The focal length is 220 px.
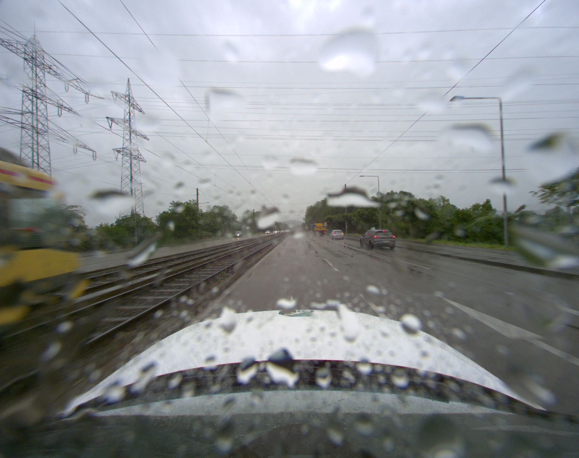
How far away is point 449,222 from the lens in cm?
2048

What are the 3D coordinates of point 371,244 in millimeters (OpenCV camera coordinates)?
(5726, 1186, 15874)

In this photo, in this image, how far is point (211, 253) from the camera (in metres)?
17.6

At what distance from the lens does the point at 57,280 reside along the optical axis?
4884mm

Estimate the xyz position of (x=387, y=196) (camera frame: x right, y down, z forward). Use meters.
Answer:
(28.70, -9.31, 66.09)

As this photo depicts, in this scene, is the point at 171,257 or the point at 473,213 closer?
the point at 171,257

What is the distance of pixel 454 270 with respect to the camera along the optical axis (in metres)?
7.55

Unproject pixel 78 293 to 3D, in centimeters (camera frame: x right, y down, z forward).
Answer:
(-587, 176, 592)

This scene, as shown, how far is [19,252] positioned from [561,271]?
549 inches

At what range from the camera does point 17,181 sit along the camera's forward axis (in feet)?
14.0

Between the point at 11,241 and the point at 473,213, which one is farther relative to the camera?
the point at 473,213

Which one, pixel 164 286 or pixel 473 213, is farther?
pixel 473 213

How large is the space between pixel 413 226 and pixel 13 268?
31126 mm

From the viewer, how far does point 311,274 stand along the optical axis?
7406 mm

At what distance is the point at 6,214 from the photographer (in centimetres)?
398

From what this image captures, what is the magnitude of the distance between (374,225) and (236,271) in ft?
99.0

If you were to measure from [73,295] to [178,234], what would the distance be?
1479 inches

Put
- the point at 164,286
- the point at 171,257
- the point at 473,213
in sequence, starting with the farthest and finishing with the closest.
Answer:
1. the point at 473,213
2. the point at 171,257
3. the point at 164,286

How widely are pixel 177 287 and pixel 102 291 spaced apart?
85.1 inches

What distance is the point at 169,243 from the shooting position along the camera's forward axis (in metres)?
36.6

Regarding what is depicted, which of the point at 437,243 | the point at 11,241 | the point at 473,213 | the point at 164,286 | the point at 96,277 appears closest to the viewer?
the point at 11,241

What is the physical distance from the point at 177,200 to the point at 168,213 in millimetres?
2968

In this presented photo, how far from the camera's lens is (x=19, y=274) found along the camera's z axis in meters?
4.21
